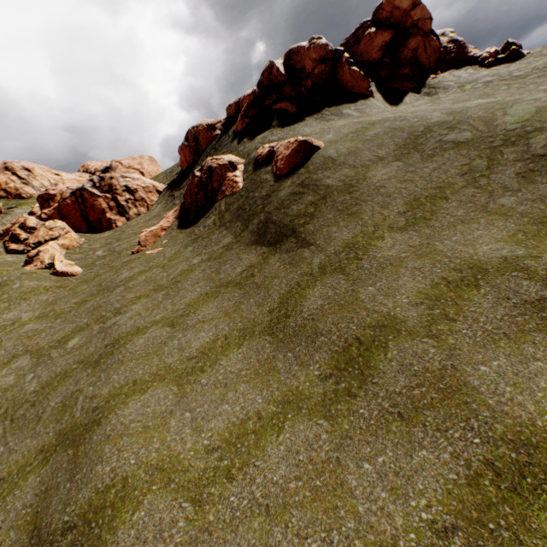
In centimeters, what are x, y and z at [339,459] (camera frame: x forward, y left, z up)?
(515, -125, -350)

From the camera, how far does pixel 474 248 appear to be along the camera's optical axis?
26.0 feet

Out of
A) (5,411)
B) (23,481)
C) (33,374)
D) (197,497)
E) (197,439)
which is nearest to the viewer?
(197,497)

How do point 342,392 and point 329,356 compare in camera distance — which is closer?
point 342,392

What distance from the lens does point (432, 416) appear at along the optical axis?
5.17 metres

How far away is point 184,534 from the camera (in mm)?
4797

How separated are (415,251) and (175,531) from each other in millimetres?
8970

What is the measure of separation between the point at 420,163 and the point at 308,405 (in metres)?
11.1

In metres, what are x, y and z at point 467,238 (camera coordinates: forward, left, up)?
(8.44, -5.97, 1.09)

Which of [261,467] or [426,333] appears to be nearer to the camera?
[261,467]

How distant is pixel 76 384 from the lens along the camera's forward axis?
9.59 meters

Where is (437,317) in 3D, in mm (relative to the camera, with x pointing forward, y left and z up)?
(6672, -3993, -1074)

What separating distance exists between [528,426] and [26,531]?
1047cm

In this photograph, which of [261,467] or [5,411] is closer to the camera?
[261,467]

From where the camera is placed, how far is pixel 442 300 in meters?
7.03

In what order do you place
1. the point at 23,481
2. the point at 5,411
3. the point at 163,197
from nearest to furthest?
the point at 23,481 < the point at 5,411 < the point at 163,197

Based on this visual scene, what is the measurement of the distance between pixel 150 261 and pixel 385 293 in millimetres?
14431

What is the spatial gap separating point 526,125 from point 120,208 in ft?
103

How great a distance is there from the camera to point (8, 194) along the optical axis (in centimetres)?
4488

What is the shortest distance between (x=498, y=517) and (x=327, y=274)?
6449 mm

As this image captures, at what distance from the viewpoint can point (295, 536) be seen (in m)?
4.42

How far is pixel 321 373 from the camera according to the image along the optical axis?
6.73 m

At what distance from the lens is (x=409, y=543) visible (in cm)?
401
